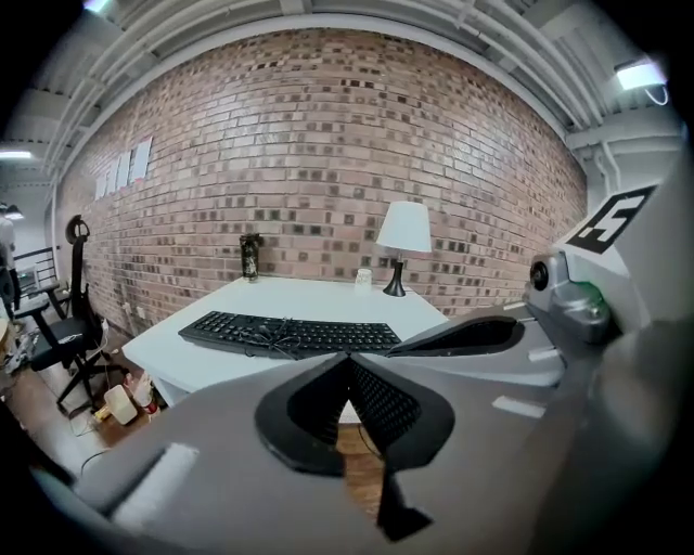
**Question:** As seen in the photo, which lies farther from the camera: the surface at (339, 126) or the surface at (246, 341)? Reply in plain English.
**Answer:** The surface at (339, 126) is more distant.

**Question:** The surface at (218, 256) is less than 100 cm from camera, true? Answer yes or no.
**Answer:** yes

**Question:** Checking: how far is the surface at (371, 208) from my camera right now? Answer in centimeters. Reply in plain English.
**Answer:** Depth: 70.5 cm.

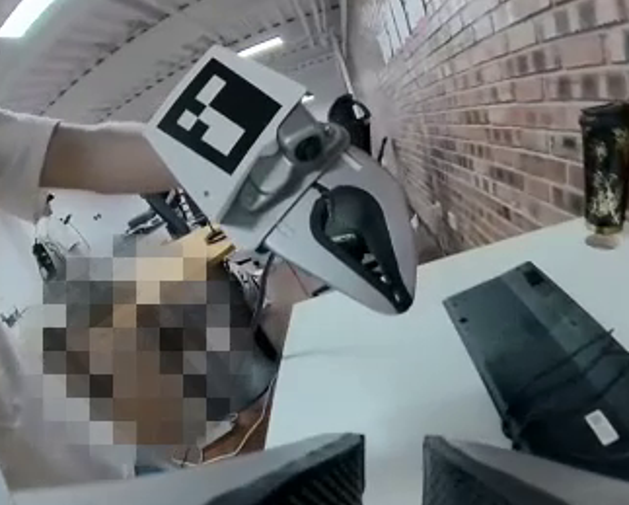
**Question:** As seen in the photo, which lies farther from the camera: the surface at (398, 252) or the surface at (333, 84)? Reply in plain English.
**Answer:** The surface at (333, 84) is more distant.

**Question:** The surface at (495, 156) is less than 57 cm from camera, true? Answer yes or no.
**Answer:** no

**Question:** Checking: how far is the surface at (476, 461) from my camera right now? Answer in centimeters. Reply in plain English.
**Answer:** Depth: 6.8 cm.

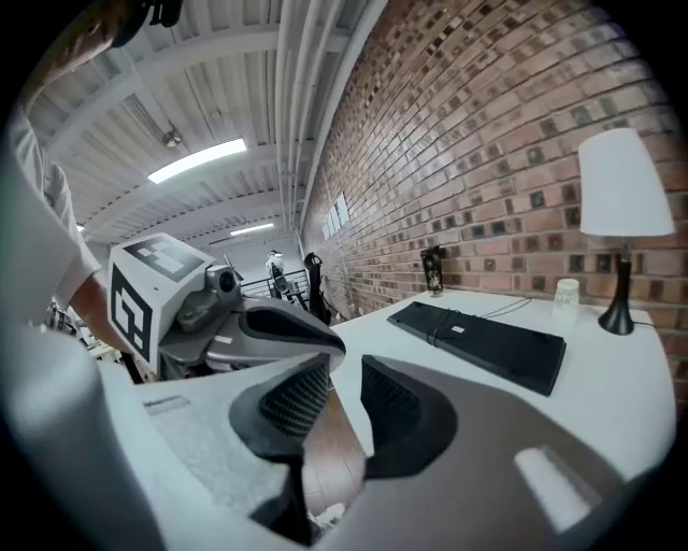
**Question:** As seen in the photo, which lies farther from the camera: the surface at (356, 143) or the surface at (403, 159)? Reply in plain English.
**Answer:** The surface at (356, 143) is more distant.

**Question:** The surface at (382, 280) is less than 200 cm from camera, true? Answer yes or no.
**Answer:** yes

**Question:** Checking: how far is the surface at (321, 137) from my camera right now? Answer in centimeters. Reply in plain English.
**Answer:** Depth: 168.2 cm.

